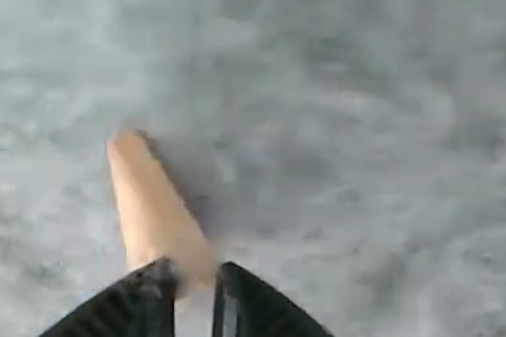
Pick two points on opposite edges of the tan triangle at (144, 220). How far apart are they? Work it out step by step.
Actual span ≈ 1.5 cm
Edge pixels: (123, 234), (181, 198)
Span in the image = sqrt((181 - 123)^2 + (234 - 198)^2) = 68 px
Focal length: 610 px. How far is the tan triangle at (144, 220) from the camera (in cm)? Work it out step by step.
Depth = focal length * actual span / span in the image = 610 * 1.5 / 68 = 13.5 cm
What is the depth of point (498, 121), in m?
0.121
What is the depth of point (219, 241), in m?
0.134
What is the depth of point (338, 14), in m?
0.114
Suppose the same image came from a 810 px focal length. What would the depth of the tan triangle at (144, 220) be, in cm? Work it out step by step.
Depth = focal length * actual span / span in the image = 810 * 1.5 / 68 = 17.9 cm
